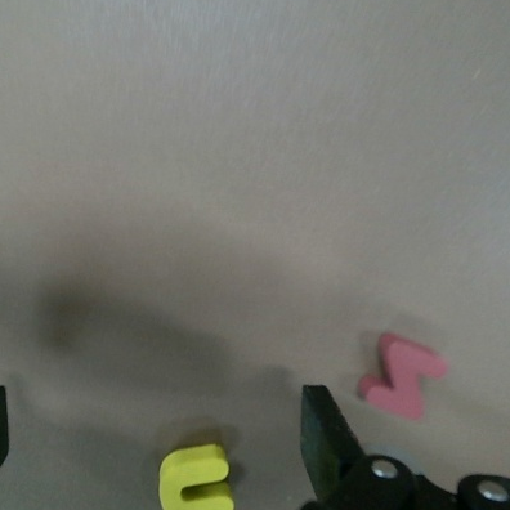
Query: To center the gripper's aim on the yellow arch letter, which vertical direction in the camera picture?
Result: down
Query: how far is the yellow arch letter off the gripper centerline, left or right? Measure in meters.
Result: 0.013 right
